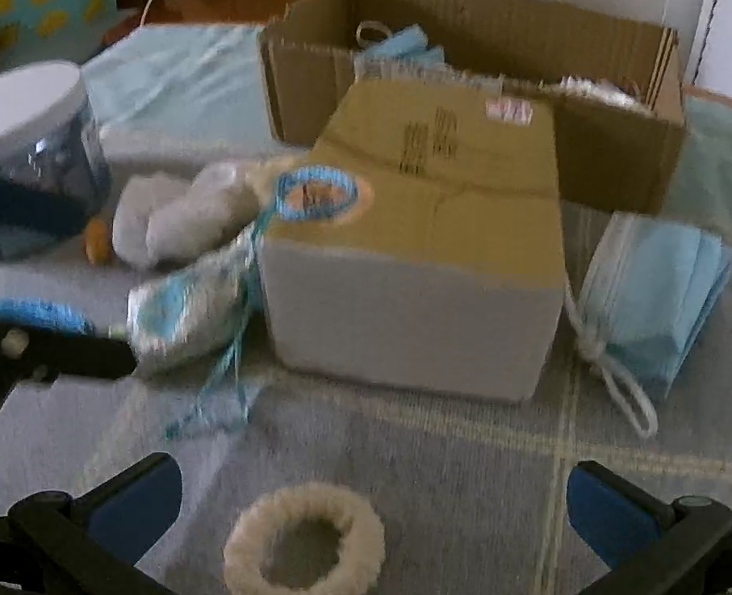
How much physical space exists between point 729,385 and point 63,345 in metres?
0.238

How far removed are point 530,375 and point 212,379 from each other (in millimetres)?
110

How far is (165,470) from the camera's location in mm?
113

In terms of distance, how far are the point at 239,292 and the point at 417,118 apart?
9.9 cm

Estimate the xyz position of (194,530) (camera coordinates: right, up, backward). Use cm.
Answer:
(-5.4, -7.2, -17.4)

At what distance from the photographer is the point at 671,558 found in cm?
6.7

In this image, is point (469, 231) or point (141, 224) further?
point (141, 224)

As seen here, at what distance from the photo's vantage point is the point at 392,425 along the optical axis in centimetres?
20.4

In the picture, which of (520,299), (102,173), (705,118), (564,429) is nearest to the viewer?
(520,299)

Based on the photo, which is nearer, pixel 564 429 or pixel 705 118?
pixel 564 429

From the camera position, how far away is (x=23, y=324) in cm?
15.1

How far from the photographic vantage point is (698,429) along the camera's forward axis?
0.641ft

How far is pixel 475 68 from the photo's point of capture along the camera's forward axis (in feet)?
1.296

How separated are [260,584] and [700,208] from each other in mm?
286

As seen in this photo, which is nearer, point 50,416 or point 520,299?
point 520,299

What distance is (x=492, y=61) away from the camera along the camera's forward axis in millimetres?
387

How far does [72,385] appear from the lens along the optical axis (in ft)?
0.714

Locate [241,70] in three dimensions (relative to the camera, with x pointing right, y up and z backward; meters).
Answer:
(-0.095, 0.173, -0.431)

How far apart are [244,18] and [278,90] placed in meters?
0.467

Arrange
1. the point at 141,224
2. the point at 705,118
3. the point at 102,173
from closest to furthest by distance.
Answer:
the point at 141,224
the point at 102,173
the point at 705,118

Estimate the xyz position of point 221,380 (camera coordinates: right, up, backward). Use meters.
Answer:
(-0.053, -0.030, -0.217)

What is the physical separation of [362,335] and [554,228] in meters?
0.072

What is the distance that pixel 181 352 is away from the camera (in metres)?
0.214
